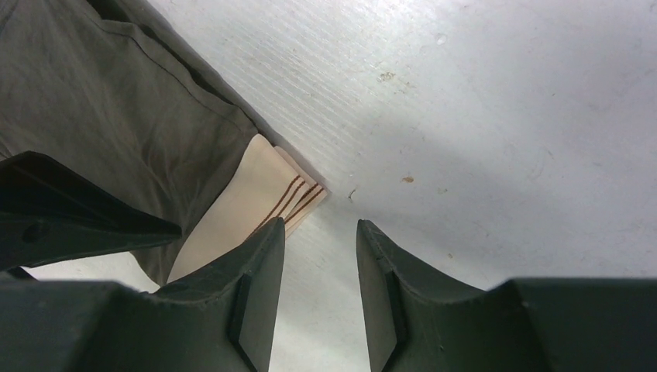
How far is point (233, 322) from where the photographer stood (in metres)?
0.066

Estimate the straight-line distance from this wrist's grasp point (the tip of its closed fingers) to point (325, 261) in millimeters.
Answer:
47

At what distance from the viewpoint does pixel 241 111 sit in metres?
0.166

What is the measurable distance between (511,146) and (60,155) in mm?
281

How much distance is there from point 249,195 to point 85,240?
0.074 metres

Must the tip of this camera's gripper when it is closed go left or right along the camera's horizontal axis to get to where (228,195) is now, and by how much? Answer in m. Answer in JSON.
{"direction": "left", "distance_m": 0.051}

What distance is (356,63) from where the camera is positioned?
0.138m

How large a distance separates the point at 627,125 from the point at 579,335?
11.9 cm

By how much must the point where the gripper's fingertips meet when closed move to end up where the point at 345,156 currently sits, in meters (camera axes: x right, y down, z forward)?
(0.012, -0.032, 0.009)

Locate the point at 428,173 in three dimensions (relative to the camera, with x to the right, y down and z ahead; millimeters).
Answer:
(44, -5, 146)

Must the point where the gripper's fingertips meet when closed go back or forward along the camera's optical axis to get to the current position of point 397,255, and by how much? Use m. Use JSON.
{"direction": "back", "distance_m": 0.050}

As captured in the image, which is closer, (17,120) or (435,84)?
(435,84)

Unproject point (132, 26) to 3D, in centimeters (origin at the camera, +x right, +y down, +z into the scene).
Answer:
(-9.6, -7.9, 16.5)

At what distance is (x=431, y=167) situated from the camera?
0.475 feet

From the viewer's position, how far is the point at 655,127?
110mm

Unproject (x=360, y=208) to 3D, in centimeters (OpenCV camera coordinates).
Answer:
(1.7, 1.1, 16.7)

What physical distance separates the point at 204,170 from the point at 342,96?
0.089m

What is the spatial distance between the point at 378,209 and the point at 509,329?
0.129 meters

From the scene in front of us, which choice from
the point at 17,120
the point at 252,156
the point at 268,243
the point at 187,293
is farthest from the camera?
the point at 17,120

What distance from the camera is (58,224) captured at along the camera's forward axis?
0.124 m

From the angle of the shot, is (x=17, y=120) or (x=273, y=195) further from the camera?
(x=17, y=120)

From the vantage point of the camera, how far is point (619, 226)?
0.126m

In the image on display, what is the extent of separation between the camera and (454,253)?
0.158 metres

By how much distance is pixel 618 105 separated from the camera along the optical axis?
0.365 ft

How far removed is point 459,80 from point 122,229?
160 mm

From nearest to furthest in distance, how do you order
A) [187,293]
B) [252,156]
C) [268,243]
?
[187,293] → [268,243] → [252,156]

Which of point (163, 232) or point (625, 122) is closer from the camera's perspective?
point (625, 122)
